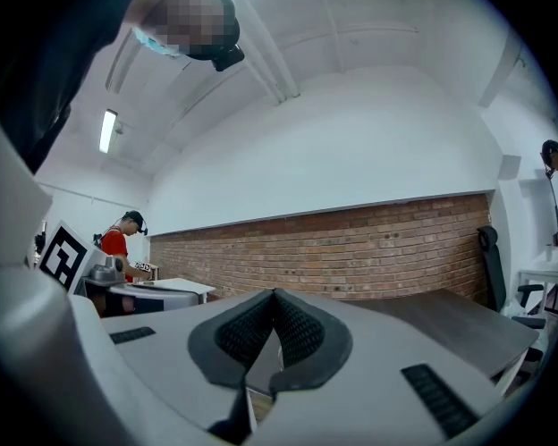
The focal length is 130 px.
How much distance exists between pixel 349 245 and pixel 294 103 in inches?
61.45

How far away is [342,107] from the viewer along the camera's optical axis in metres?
0.965

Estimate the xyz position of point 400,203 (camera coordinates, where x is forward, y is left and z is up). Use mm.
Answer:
(803, -895, 142)

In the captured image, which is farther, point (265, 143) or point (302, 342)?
point (265, 143)

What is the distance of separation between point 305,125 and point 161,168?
3779 mm

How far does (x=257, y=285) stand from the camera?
3.882ft

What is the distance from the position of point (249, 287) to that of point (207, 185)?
131.4 cm

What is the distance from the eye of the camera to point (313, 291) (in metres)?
0.973

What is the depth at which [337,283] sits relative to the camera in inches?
35.89

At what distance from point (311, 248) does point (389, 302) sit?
0.674m

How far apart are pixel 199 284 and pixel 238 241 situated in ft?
2.337

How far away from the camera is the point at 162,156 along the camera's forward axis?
2345 mm

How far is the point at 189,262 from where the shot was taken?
1.692 metres

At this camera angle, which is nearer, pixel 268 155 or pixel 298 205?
pixel 298 205

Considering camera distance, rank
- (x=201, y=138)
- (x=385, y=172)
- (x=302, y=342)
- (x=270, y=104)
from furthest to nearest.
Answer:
1. (x=201, y=138)
2. (x=270, y=104)
3. (x=385, y=172)
4. (x=302, y=342)

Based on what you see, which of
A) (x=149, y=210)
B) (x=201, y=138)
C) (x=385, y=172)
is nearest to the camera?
(x=385, y=172)

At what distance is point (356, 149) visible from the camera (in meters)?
0.872

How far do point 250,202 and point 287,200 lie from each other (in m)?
0.358

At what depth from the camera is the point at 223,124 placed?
1.717 m

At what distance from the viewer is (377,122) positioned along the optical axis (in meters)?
0.813

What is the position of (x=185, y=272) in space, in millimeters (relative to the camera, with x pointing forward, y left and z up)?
(1702, 1382, -738)

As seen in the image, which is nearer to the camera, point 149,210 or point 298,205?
point 298,205

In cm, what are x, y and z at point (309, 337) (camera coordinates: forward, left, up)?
(6.0, -1.7, -6.2)
